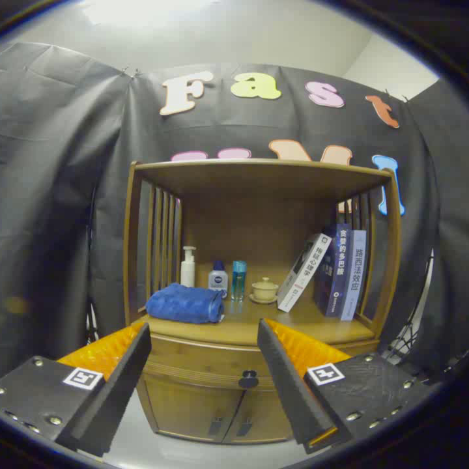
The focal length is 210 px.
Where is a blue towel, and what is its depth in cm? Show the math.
Location: (178, 303)
Endpoints: (150, 297), (223, 309)
Span in the image = √((223 − 150)² + (309 − 297)²) = 74 px
True span ≈ 16.6 cm
Distance from the camera = focal length × true span ÷ span in the image = 210 × 16.6 ÷ 74 = 47.1 cm
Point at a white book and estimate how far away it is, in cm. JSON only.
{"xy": [302, 271], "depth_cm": 51.3}
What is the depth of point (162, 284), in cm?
59.7
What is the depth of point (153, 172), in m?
0.430
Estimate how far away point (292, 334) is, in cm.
11.8
